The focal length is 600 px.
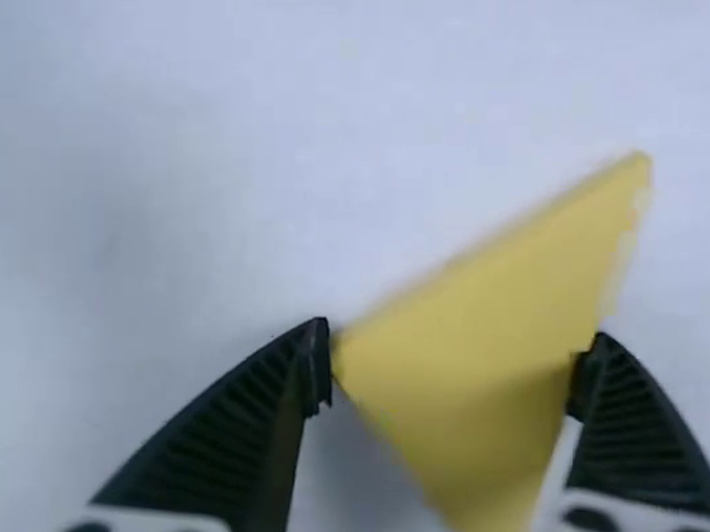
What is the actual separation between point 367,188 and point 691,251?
0.221ft

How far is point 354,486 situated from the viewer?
14.8cm

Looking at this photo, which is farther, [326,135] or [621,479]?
[326,135]

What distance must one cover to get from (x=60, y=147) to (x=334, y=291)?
63 millimetres

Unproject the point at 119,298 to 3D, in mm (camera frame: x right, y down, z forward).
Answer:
(-52, 7, 138)

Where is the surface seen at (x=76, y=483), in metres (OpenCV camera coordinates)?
(-0.068, 0.053, 0.153)

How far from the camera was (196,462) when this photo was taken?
91mm

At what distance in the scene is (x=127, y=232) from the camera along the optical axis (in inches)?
5.21

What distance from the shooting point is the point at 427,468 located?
14.0cm

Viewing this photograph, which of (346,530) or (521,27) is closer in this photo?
(521,27)

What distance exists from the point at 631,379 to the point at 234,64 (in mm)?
94

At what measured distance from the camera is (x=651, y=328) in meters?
0.13

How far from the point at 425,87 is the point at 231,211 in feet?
0.15

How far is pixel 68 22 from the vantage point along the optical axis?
0.389ft

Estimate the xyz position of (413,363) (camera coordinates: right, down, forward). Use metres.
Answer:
(0.013, 0.021, 0.133)

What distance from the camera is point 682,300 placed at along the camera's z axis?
12.4 cm

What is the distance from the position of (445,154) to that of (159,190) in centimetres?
6.0

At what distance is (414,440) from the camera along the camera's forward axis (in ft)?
0.45

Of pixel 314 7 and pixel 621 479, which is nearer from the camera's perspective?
pixel 621 479

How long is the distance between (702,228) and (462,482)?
76mm

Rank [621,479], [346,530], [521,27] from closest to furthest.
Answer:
[621,479], [521,27], [346,530]

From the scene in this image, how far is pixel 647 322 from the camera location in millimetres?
127

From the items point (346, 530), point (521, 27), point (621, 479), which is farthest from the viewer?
point (346, 530)
